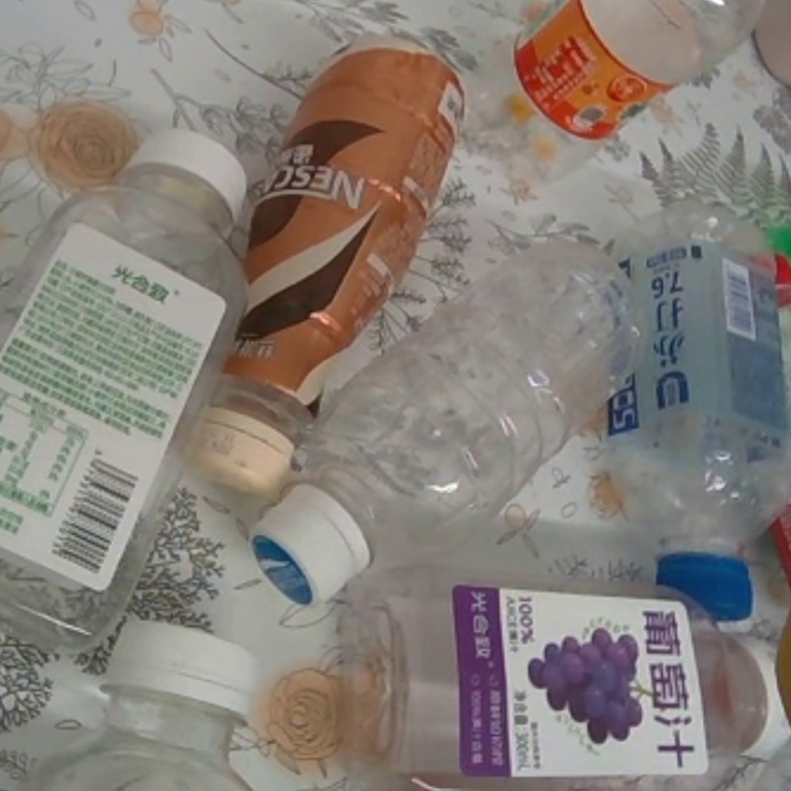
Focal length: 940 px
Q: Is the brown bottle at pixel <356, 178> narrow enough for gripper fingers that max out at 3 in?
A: Yes
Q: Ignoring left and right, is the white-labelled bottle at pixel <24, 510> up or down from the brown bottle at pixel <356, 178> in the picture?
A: Down
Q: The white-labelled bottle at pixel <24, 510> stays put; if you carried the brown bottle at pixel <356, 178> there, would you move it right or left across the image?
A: Left
